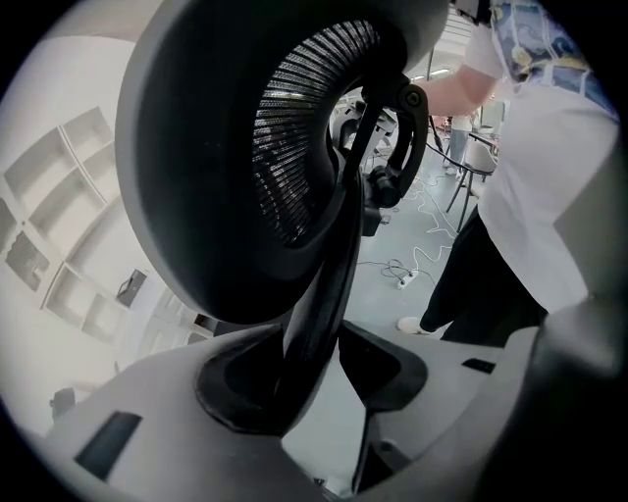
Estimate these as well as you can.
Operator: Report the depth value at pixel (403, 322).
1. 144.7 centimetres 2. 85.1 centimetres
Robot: 2.
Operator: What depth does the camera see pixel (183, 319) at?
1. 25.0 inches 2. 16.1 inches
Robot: 1.
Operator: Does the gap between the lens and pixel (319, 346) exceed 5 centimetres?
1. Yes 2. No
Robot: 1.
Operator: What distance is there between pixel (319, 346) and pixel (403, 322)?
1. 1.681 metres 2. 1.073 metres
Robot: 2.
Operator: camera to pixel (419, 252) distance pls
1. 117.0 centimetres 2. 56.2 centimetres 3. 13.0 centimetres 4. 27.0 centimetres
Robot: 1.
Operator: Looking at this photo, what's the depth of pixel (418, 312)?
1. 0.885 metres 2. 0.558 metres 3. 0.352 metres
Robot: 1.
